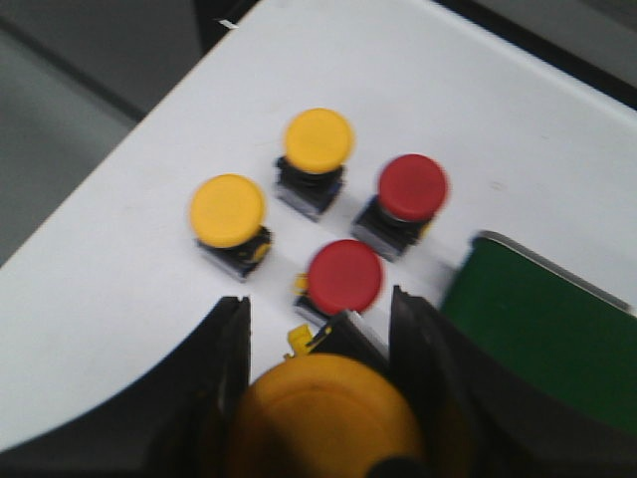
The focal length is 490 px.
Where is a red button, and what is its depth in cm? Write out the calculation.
Pixel: (345, 269)
Edges: (308, 276), (381, 276)
Size in pixels = 381 - 308 = 73 px
Real size ≈ 3.5 cm
Distance from the camera = focal length · real size / size in pixels = 490 · 3.5 / 73 = 23.5 cm
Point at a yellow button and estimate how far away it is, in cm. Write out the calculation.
Pixel: (319, 136)
Edges: (285, 141), (352, 141)
Size in pixels = 352 - 285 = 67 px
Real size ≈ 3.5 cm
Distance from the camera = focal length · real size / size in pixels = 490 · 3.5 / 67 = 25.6 cm
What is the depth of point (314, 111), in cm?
26.0
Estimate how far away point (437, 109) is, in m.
0.356
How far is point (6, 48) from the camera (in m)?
1.201
